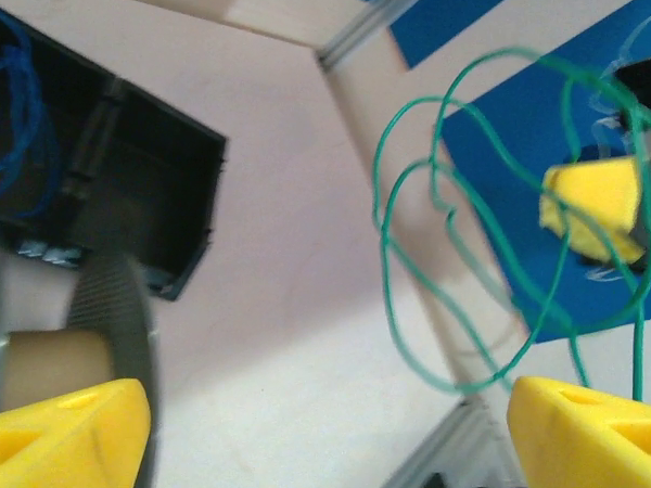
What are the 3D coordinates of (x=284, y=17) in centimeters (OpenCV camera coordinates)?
(-6.9, -38.4, 71.6)

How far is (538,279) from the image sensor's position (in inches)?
27.55

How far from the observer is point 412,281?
0.768 m

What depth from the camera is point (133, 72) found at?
0.507 metres

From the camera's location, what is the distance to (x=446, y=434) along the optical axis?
0.671 meters

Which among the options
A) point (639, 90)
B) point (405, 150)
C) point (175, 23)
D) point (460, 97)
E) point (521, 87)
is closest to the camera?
point (639, 90)

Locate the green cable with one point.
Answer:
(439, 286)

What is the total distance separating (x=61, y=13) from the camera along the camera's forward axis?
46.7 cm

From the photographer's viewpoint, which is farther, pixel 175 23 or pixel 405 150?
pixel 405 150

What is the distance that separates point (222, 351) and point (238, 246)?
0.131 meters

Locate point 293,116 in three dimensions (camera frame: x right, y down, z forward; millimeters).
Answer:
(-53, -210, 700)

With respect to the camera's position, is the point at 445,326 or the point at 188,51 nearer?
the point at 188,51

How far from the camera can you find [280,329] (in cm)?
52.1

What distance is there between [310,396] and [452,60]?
23.26 inches

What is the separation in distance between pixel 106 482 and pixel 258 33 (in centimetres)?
76.0

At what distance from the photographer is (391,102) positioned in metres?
0.810

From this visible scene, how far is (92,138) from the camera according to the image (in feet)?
1.170

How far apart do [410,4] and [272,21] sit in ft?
0.818
